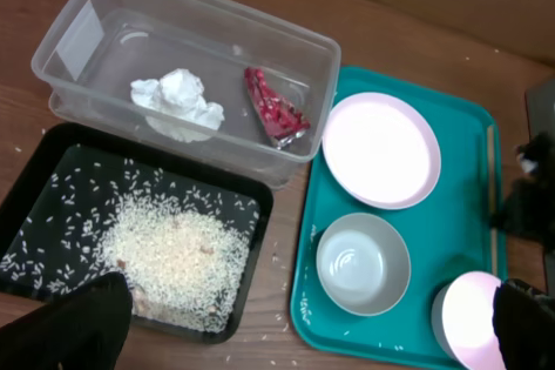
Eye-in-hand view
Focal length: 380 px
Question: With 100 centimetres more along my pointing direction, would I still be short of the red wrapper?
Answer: no

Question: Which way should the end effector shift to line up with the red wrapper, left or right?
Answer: left

